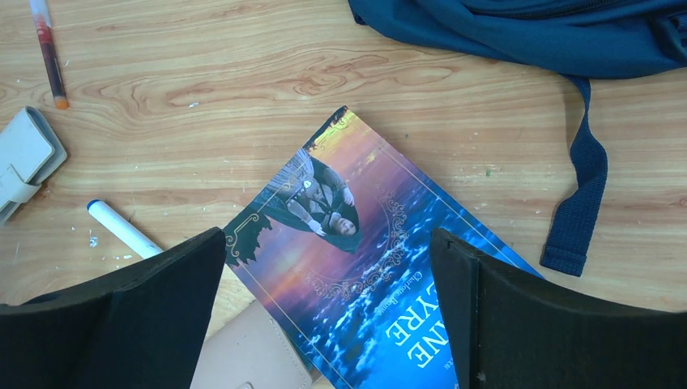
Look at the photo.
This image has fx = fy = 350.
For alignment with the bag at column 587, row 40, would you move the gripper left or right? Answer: right
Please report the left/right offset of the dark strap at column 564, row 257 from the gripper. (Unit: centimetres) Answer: 15.7 cm right
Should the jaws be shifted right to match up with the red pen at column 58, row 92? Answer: no
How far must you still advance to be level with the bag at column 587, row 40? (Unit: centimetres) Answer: 13.0 cm
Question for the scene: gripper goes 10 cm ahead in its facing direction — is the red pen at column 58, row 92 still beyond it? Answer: yes
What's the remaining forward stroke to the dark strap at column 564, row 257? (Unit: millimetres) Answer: 37 mm
